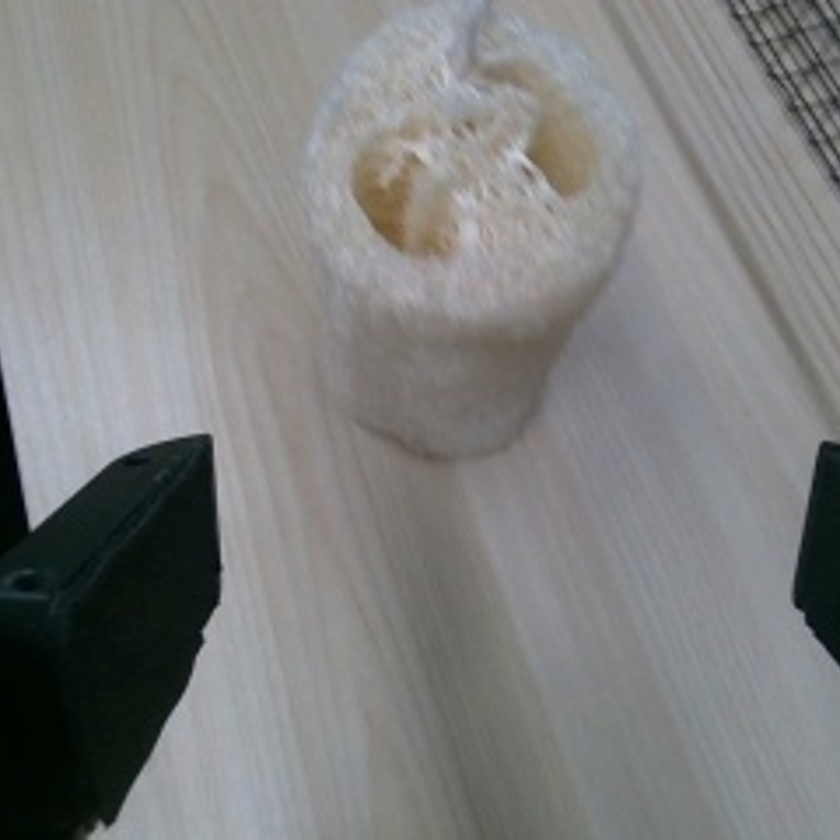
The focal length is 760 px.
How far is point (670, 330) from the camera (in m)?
0.211
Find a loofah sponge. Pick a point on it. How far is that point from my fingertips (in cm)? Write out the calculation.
Where the fingertips would meet: at (493, 463), depth ≈ 11.2 cm
Loofah sponge: at (474, 169), depth ≈ 13.9 cm
Ahead = object depth - fingertip depth = 13.9 - 11.2 = 2.7 cm
Right of the fingertips ≈ -0.1 cm
Down from the fingertips ≈ -5.2 cm
Straight-line distance = √(ahead² + right² + down²) = √(2.7² + (-0.1)² + (-5.2)²) = 5.9 cm
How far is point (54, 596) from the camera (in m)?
0.063
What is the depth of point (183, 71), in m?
0.238
